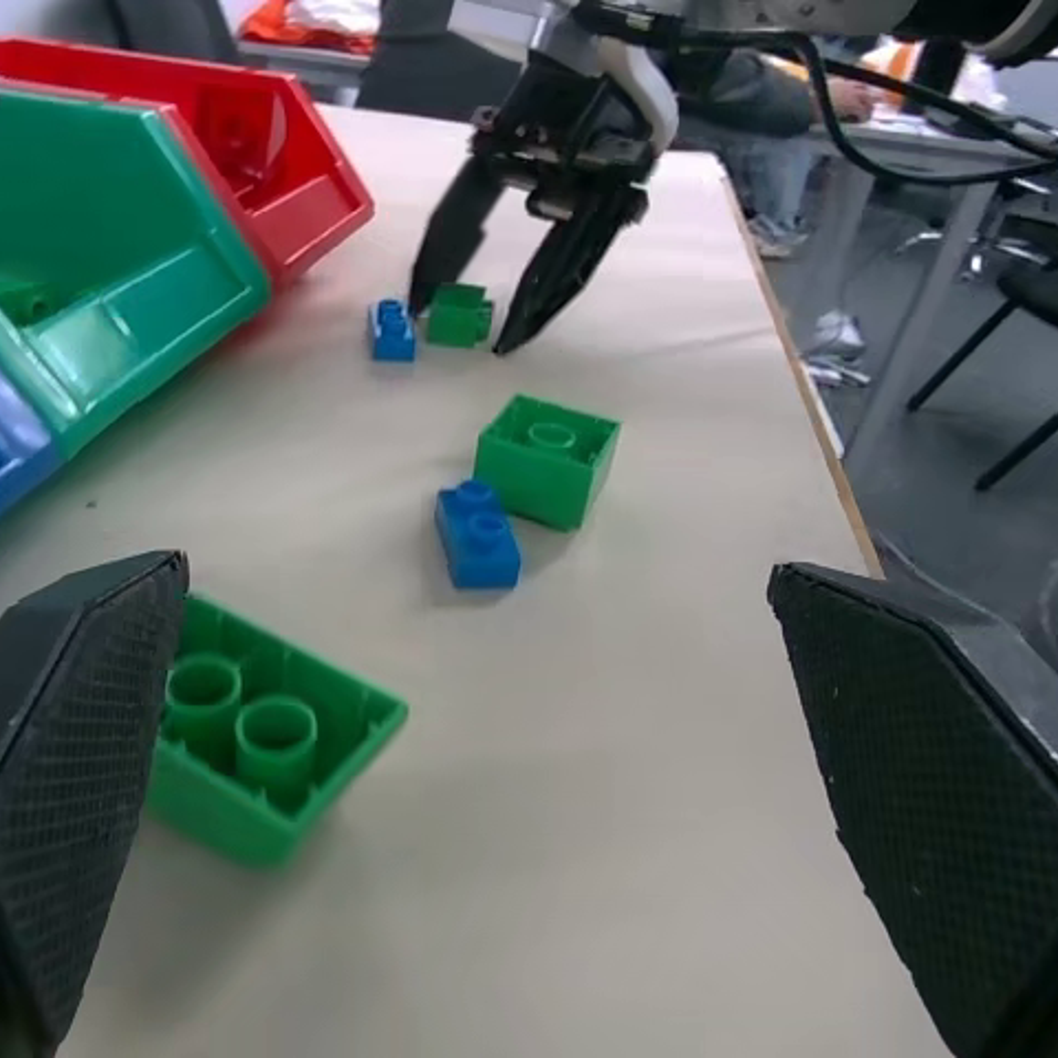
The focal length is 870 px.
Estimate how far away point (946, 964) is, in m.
0.070
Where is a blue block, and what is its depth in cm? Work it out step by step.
Position in the image: (477, 534)
Opposite edges: (444, 547), (510, 528)
Span in pixels = sqrt((510 - 444)^2 + (547 - 528)^2) = 69 px
Actual span: about 1.7 cm
Depth = focal length * actual span / span in pixels = 870 * 1.7 / 69 = 21.4 cm
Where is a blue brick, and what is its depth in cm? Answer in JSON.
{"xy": [389, 329], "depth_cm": 32.2}
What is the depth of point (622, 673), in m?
0.196
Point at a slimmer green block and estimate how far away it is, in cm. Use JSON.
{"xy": [545, 452], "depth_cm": 23.6}
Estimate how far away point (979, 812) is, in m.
0.066
